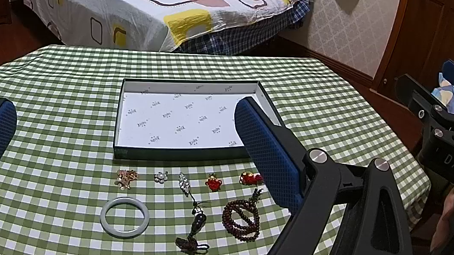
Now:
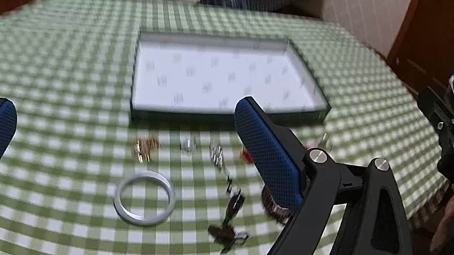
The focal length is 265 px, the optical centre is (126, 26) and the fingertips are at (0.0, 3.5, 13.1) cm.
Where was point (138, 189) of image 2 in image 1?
[119, 210]
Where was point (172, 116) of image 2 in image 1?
[149, 152]
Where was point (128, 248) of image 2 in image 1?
[111, 254]
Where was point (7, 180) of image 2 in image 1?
[14, 203]
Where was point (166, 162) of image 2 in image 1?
[142, 189]
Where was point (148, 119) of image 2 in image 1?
[129, 154]
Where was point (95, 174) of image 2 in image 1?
[86, 198]
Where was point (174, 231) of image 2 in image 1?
[148, 242]
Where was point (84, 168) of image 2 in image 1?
[77, 193]
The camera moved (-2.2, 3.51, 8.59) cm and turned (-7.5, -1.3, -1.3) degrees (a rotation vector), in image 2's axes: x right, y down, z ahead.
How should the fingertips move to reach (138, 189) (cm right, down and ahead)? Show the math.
Match in image 1: (119, 210)
Lens distortion: too large to triangulate
Depth by eye ≈ 26.4 cm
Right of the camera ≈ 1.3 cm
Down from the camera ≈ 18.9 cm
Offset = (right, down, depth) - fingertips = (1.3, 18.9, 26.4) - (0.0, 3.5, 13.1) = (1.3, 15.4, 13.3) cm
Between the fingers? no
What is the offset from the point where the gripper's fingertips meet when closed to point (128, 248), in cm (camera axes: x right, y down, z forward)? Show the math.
Match in image 1: (111, 254)
Lens distortion: too large to triangulate
Depth by eye ≈ 19.9 cm
Right of the camera ≈ 0.2 cm
Down from the camera ≈ 22.6 cm
Offset = (right, down, depth) - fingertips = (0.2, 22.6, 19.9) - (0.0, 3.5, 13.1) = (0.2, 19.1, 6.8) cm
Between the fingers? no
